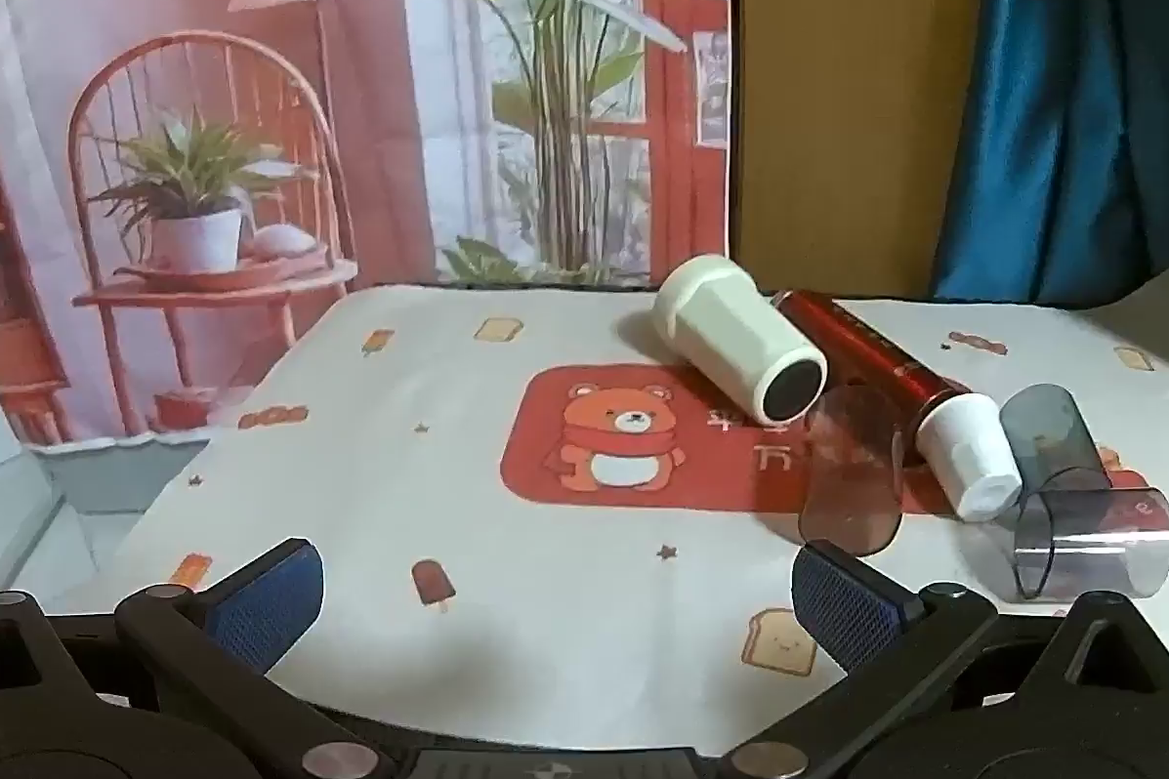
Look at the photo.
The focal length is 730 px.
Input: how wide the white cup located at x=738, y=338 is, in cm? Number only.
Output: 7.4
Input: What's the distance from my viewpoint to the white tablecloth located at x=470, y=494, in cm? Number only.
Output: 48.2
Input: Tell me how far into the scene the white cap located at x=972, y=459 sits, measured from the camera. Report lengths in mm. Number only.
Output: 409
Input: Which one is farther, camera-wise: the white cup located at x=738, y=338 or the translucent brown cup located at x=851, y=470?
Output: white cup
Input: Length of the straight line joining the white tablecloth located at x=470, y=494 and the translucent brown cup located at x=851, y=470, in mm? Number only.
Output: 246
